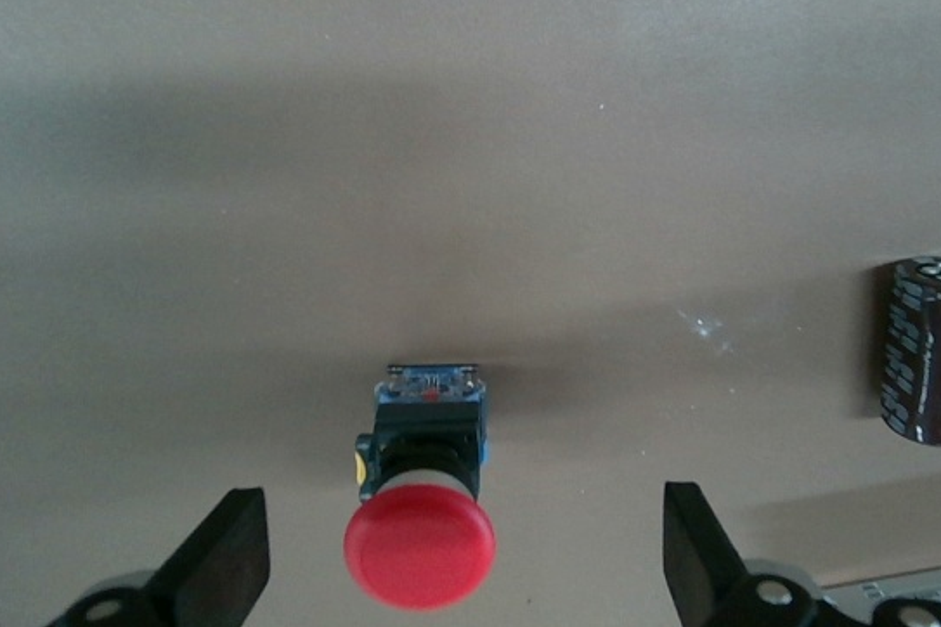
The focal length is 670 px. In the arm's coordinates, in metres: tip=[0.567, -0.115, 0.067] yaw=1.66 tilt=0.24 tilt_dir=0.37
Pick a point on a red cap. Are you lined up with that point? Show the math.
Red cap: at (420, 541)
Spot straight below the gripper: (467, 384)
Gap right in the picture: about -0.012 m
Gap up in the picture: about -0.013 m
Picture right, in the arm's axes = (cos(yaw), sin(yaw)) = (cos(1.66), sin(1.66)) = (-0.089, 0.996)
Picture up, in the arm's axes = (-sin(yaw), cos(yaw)) = (-0.996, -0.089)
Move = gap right * picture right + gap up * picture up = -0.012 * (-0.089, 0.996) + (-0.013) * (-0.996, -0.089) = (0.014, -0.011) m
Goal = tip + move = (0.567, -0.115) + (0.014, -0.011) = (0.581, -0.126) m
Distance to move = sqrt(0.014^2 + (-0.011)^2) = 0.018 m
Lined up (within 0.02 m)? 0.018 < 0.02, so yes
